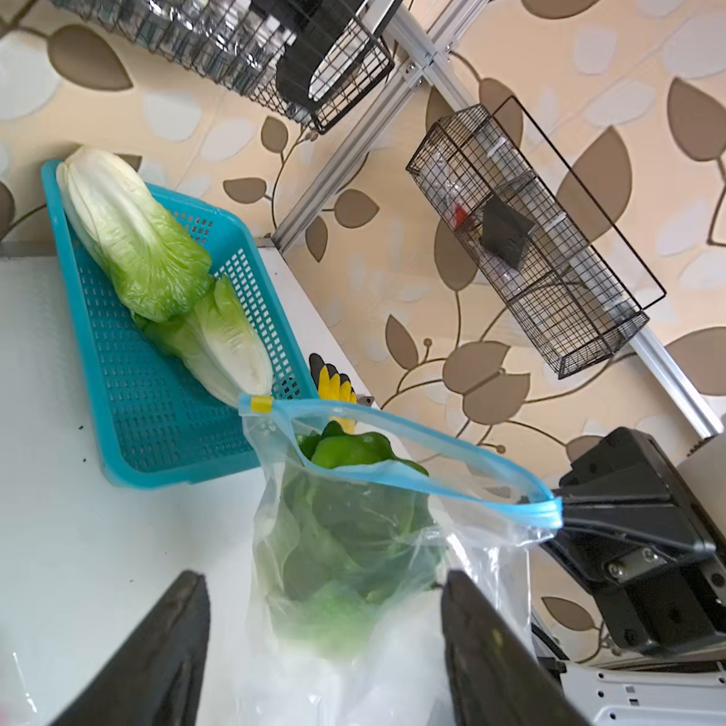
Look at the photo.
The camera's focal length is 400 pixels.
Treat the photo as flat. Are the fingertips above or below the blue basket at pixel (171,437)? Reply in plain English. In the photo, the fingertips are below the blue basket at pixel (171,437).
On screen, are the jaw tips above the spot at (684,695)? Yes.
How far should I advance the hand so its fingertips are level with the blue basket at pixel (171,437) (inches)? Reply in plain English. In the pointing direction, the distance still to close between the jaws and the blue basket at pixel (171,437) is 13 inches.
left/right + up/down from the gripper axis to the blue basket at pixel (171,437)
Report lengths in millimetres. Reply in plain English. The alignment correction needed for the blue basket at pixel (171,437) in the gripper's own frame is 180 millimetres left and 200 millimetres down.
